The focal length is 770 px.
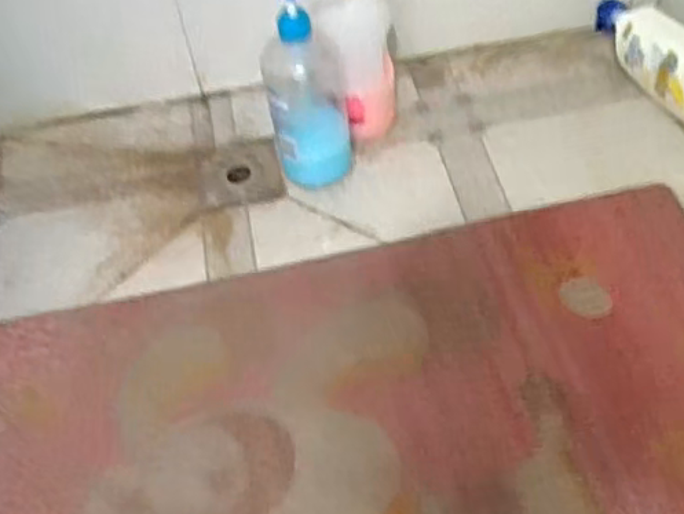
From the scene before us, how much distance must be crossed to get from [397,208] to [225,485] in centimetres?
37.9

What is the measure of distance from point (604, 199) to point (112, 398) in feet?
1.965

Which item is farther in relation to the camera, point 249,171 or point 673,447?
point 249,171

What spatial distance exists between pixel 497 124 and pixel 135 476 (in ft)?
2.006

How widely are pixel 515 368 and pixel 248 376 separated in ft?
0.888

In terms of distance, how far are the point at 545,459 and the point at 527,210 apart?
0.316 m

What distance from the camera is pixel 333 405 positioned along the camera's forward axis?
2.511 ft

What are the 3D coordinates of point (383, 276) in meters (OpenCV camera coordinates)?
(0.046, 0.021, 0.847)

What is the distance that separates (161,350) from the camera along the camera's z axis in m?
0.811

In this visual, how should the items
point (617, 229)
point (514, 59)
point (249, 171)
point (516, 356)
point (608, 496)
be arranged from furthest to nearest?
point (514, 59) > point (249, 171) > point (617, 229) > point (516, 356) > point (608, 496)

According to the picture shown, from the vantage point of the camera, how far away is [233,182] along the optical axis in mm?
977

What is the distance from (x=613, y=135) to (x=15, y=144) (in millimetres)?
785

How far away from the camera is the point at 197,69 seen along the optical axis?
1063 mm

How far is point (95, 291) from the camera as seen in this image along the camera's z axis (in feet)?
2.903

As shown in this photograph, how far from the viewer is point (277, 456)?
745mm

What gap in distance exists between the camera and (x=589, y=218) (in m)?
0.895

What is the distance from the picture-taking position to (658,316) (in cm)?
80.5

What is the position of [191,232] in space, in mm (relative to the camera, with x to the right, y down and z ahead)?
(-181, -30, 942)

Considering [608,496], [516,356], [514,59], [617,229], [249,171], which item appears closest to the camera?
[608,496]

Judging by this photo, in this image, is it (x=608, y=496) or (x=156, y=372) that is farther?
(x=156, y=372)

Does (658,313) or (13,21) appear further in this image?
(13,21)

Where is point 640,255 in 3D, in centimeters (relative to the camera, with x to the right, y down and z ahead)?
(33.7, -0.2, 85.8)

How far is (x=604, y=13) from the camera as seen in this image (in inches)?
42.59
